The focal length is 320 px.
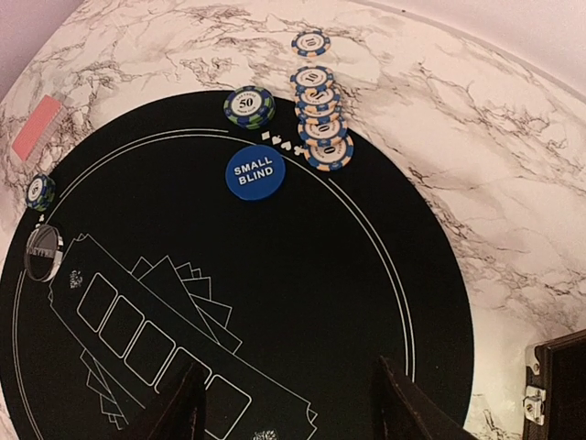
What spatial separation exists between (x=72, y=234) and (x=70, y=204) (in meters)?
0.035

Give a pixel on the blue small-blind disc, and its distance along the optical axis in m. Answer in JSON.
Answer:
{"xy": [255, 171], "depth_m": 0.249}

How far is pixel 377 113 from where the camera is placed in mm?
256

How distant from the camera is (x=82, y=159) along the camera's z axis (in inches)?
11.59

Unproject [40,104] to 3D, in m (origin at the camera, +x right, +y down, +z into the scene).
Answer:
(-0.339, -0.158, 0.328)

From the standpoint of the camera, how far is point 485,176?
0.735 feet

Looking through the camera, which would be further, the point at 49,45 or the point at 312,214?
the point at 49,45

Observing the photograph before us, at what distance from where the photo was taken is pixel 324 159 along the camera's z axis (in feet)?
0.798

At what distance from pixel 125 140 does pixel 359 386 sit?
1.000ft

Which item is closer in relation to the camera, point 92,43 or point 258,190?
point 258,190

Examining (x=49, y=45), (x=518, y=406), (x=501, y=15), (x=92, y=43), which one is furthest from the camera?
(x=49, y=45)

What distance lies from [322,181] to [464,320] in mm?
149

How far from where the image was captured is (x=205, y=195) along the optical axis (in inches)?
9.97

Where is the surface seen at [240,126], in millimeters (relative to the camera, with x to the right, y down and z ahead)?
(-38, -78, 259)

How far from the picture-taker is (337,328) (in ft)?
0.680

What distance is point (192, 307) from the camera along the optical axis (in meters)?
0.227

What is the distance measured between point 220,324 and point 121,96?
0.279 m

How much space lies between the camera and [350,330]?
20.5cm
